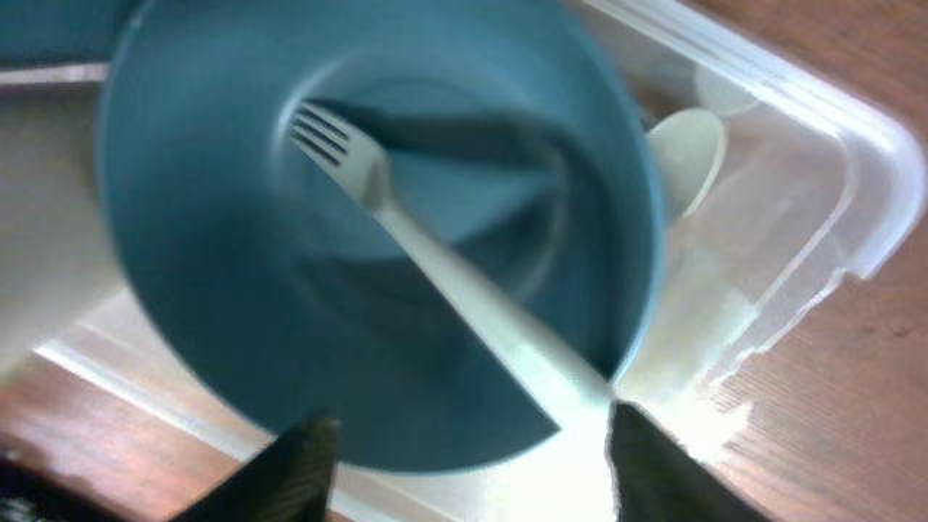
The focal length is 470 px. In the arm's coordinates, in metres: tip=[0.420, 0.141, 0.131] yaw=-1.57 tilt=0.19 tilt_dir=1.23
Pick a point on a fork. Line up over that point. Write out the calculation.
Fork: pixel (451, 264)
Spot straight below the gripper: (493, 306)
Error right in the image ≈ -0.015 m
Error up in the image ≈ 0.008 m
Image right, in the arm's axes = (cos(yaw), sin(yaw)) = (cos(-1.57), sin(-1.57)) = (0.001, -1.000)
Image up, in the arm's axes = (-sin(yaw), cos(yaw)) = (1.000, 0.001)
Move = error right * image right + error up * image up = -0.015 * (0.001, -1.000) + 0.008 * (1.000, 0.001) = (0.008, 0.015) m
Goal = tip + move = (0.420, 0.141) + (0.008, 0.015) = (0.428, 0.156) m
Distance to move = sqrt(0.008^2 + 0.015^2) = 0.017 m
Already lined up (within 0.02 m)? 0.017 < 0.02, so yes
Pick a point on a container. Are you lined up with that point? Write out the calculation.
Container: pixel (827, 173)
Spot straight below the gripper: (493, 306)
Error right in the image ≈ 0.125 m
Error up in the image ≈ 0.033 m
Image right, in the arm's axes = (cos(yaw), sin(yaw)) = (cos(-1.57), sin(-1.57)) = (0.001, -1.000)
Image up, in the arm's axes = (-sin(yaw), cos(yaw)) = (1.000, 0.001)
Move = error right * image right + error up * image up = 0.125 * (0.001, -1.000) + 0.033 * (1.000, 0.001) = (0.033, -0.125) m
Goal = tip + move = (0.420, 0.141) + (0.033, -0.125) = (0.453, 0.016) m
Distance to move = sqrt(0.033^2 + (-0.125)^2) = 0.129 m
Lined up (within 0.02 m)? 0.129 >= 0.02, so no
